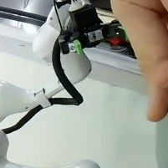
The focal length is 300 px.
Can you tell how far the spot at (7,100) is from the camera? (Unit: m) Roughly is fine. Roughly 0.8 m from the viewpoint.
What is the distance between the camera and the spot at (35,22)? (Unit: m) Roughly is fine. About 2.2 m from the camera.
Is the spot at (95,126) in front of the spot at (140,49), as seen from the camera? No.
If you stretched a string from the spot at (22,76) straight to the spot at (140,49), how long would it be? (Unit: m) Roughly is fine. Looks like 1.8 m.
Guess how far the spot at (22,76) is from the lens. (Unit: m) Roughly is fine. Approximately 1.9 m.
